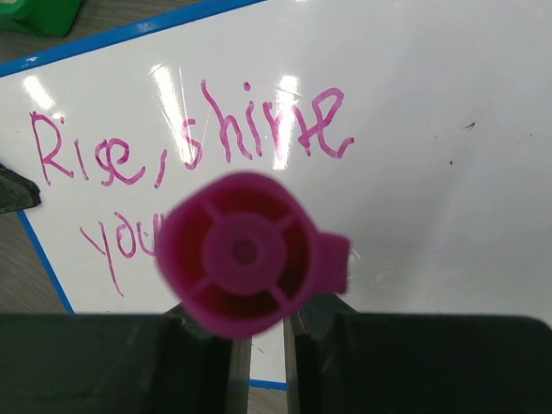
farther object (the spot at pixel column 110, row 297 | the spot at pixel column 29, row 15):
the spot at pixel column 29, row 15
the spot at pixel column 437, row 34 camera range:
125 millimetres
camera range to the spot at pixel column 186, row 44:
159 millimetres
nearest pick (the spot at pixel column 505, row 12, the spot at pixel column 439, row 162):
the spot at pixel column 505, row 12
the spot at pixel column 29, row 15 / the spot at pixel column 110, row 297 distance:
357 millimetres
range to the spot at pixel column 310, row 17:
137 millimetres
